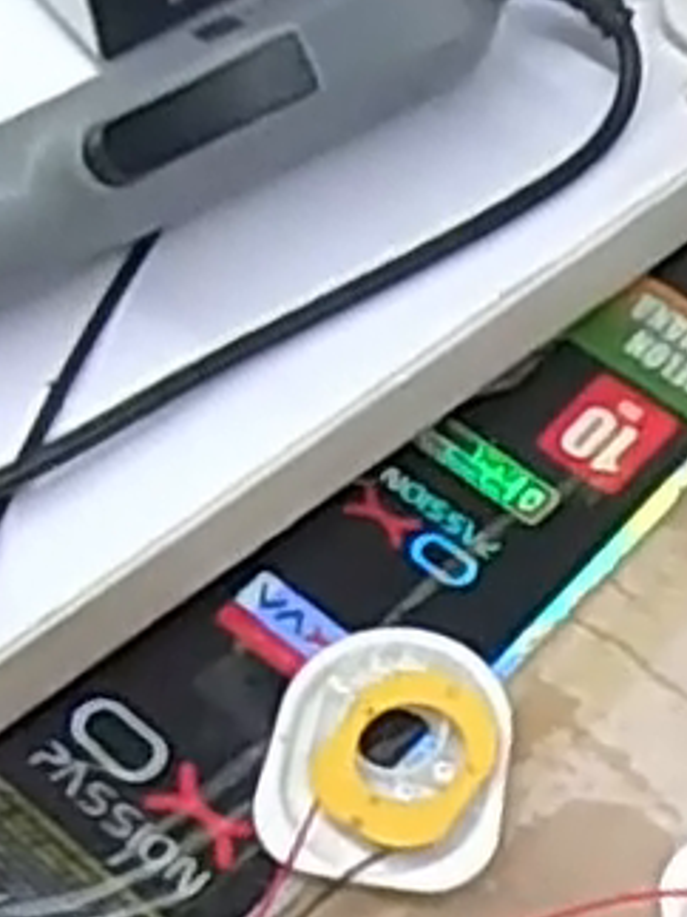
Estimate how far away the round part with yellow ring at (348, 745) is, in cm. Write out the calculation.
Edges: (388, 627), (388, 894)
Physical size ≈ 5.5 cm
Size in the image = 894 - 627 = 267 px
Focal length ≈ 1810 px
Distance = focal length * physical size / size in the image = 1810 * 5.5 / 267 = 37.3 cm
